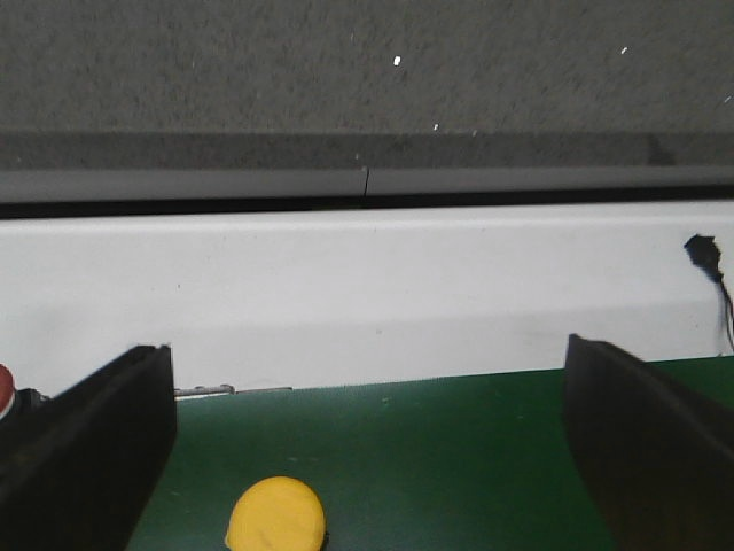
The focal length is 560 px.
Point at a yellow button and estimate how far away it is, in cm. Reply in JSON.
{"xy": [279, 513], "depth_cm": 26.5}
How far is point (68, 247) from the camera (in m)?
0.452
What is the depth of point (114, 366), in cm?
9.7
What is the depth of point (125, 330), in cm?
41.6
